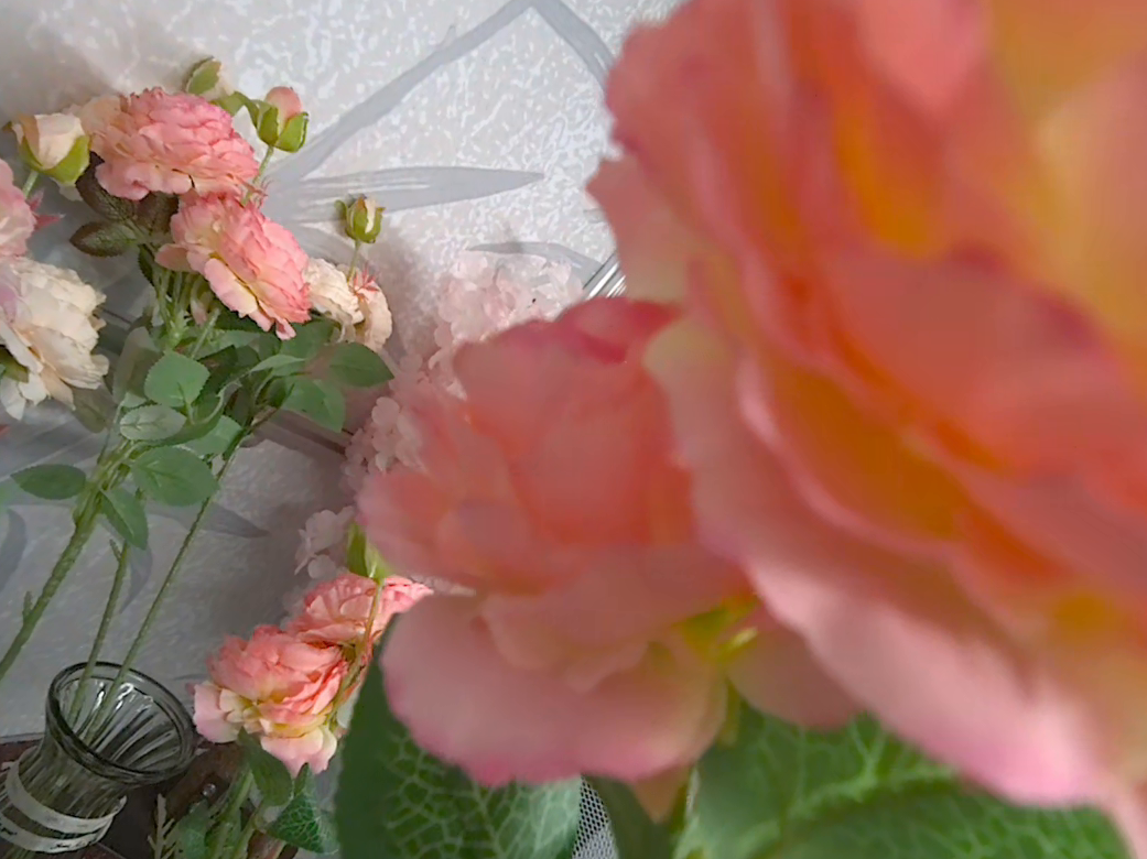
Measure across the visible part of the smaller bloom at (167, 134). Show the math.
Actual size ≈ 5.1 cm
Endpoints: (165, 92), (171, 193)
Size in the image = sqrt((171 - 165)^2 + (193 - 92)^2) = 101 px
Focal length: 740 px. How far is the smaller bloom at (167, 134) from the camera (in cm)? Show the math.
Distance from the camera = focal length * actual size / size in the image = 740 * 5.1 / 101 = 37.4 cm
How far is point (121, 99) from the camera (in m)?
0.40
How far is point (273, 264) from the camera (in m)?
0.40
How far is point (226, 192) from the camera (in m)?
0.40
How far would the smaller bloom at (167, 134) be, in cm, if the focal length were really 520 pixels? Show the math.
Distance from the camera = focal length * actual size / size in the image = 520 * 5.1 / 101 = 26.3 cm
